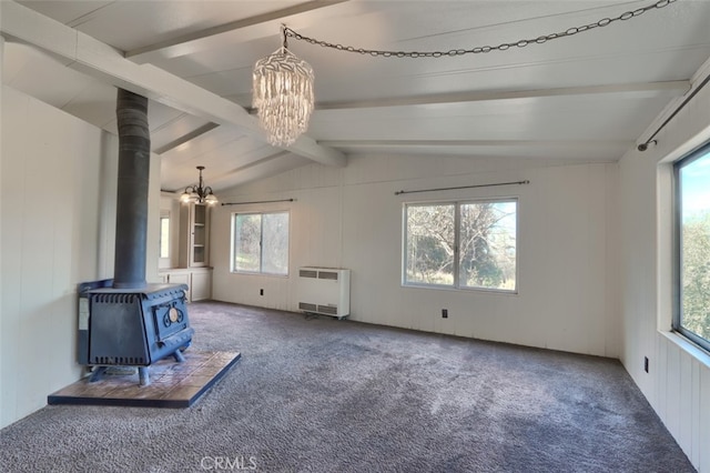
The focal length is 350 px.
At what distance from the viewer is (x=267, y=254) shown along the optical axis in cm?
657

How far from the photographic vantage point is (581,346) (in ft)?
12.6

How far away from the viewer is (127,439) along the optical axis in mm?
2117

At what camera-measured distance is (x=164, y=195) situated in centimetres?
656

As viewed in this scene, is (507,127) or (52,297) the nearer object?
(52,297)

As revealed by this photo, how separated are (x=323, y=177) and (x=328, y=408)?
13.0 feet

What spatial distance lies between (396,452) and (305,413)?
0.73 metres

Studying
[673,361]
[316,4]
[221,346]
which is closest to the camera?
[316,4]

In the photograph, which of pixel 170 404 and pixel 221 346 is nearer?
pixel 170 404

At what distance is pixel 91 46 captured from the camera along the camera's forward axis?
223cm

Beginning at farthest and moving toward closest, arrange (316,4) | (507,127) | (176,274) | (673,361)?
(176,274)
(507,127)
(673,361)
(316,4)

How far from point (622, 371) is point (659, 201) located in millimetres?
1772

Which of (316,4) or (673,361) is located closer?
(316,4)

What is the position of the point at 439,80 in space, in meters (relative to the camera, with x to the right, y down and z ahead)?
(0.59, -1.09, 2.45)

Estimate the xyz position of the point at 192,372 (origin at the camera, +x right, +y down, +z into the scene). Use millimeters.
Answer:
(-1413, 1182, 3057)

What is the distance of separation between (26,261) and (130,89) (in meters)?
1.40

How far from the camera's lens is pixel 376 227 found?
5.26 meters

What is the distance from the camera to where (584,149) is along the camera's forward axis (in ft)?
11.1

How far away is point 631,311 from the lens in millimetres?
3164

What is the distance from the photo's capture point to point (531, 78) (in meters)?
2.24

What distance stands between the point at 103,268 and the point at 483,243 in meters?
4.05

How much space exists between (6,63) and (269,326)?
371cm

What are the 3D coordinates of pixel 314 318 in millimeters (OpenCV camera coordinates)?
(-636, 1281, 5523)
